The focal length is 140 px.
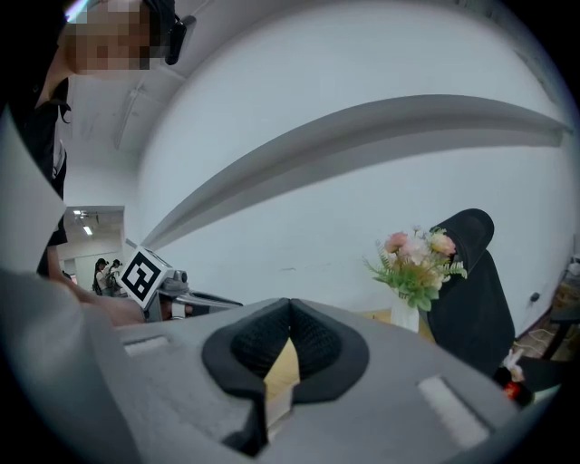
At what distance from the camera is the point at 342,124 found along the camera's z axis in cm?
42.3

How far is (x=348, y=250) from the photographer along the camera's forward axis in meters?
0.534

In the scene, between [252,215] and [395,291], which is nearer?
[395,291]

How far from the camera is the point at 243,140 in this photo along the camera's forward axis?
1.659 ft

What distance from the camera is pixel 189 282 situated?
1051mm

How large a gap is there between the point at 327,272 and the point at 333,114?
1.997 feet

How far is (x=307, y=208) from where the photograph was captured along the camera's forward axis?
1.937ft

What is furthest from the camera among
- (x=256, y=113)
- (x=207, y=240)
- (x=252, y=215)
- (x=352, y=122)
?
(x=207, y=240)

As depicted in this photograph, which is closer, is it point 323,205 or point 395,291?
point 395,291

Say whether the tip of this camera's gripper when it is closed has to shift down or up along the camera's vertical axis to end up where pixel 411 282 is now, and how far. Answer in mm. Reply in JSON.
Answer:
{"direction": "down", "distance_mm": 48}

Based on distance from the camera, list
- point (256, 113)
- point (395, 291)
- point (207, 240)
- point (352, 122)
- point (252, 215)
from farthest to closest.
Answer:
point (207, 240)
point (252, 215)
point (256, 113)
point (352, 122)
point (395, 291)

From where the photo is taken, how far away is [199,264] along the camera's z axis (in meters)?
0.950

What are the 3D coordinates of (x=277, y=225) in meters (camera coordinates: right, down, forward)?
(-0.062, -0.027, 0.652)

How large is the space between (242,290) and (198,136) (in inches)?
39.71

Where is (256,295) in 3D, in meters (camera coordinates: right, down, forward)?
(-0.195, 0.376, 0.734)

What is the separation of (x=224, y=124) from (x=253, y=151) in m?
0.306

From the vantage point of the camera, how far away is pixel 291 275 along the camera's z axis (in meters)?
0.640

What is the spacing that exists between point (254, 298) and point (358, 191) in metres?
0.777

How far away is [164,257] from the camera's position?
129.3 centimetres

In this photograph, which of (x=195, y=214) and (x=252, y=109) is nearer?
(x=252, y=109)

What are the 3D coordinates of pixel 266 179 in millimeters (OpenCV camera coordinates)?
(-120, -258, 661)

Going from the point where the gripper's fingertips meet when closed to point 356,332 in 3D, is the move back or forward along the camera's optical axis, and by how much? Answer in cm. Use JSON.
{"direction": "back", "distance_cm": 4.9}

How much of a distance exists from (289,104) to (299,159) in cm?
23.6

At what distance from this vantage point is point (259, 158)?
0.550 meters

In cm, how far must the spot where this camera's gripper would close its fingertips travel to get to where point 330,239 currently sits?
48.7

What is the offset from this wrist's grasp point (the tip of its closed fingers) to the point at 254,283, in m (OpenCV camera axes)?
(-0.200, 0.244, 0.628)

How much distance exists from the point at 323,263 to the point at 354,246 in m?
0.153
